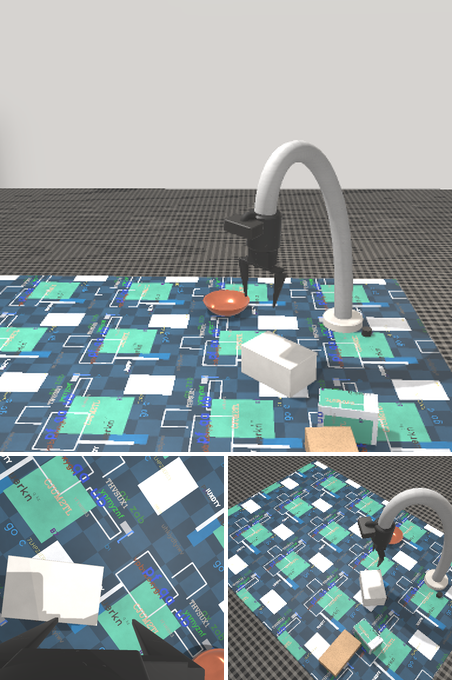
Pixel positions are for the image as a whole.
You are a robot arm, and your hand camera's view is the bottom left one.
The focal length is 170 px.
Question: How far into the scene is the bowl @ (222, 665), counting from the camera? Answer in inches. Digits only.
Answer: 12.0

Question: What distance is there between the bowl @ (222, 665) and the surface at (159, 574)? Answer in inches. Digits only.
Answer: 7.8

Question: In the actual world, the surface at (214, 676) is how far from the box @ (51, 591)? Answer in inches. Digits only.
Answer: 12.5

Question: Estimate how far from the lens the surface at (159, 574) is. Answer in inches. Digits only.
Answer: 11.8

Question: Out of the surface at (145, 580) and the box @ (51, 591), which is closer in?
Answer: box @ (51, 591)

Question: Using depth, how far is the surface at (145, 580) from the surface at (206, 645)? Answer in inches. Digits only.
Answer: 6.4

